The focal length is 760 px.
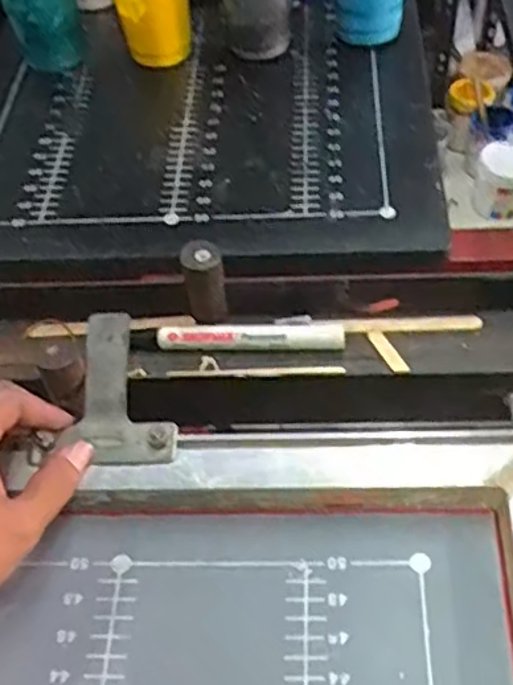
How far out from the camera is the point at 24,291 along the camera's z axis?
0.511 meters

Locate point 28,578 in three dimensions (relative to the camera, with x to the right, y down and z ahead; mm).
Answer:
(-123, 127, 399)

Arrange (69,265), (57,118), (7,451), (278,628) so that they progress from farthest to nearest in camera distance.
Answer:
(57,118), (69,265), (7,451), (278,628)

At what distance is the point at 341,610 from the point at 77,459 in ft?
0.528

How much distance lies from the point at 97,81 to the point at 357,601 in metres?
0.539

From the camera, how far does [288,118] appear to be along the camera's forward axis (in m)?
0.655

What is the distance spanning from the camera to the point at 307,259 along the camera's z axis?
55.3 cm

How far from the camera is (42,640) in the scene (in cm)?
37.2

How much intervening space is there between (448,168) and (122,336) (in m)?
1.722

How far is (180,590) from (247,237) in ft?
0.864

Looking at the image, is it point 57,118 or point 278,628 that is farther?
point 57,118

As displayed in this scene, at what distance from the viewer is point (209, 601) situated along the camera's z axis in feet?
1.245

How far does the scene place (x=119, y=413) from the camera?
0.423 m

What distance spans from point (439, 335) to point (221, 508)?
18.2 cm

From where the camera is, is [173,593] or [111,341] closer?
[173,593]

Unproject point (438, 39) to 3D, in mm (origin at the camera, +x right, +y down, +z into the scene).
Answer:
(433, -714, 1882)

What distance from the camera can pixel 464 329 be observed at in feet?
1.590

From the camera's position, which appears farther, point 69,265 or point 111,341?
point 69,265

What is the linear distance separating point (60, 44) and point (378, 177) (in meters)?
0.318

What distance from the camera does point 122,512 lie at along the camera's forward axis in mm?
412

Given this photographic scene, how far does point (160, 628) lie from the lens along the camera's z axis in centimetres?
37.4

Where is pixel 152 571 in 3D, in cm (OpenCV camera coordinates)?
(-5.6, 12.3, 39.5)

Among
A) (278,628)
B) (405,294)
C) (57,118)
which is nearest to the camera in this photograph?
(278,628)
